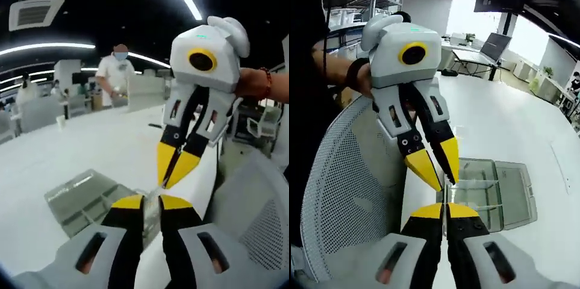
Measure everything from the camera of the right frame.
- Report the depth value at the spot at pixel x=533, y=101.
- I'd estimate 25.7 inches.
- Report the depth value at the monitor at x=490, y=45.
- I'd estimate 26.9 inches.
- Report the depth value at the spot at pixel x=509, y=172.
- I'd estimate 11.1 inches.
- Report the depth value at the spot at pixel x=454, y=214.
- I'd estimate 3.3 inches.
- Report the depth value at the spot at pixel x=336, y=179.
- I'd estimate 6.2 inches.
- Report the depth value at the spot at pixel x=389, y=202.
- I'd estimate 10.0 inches.
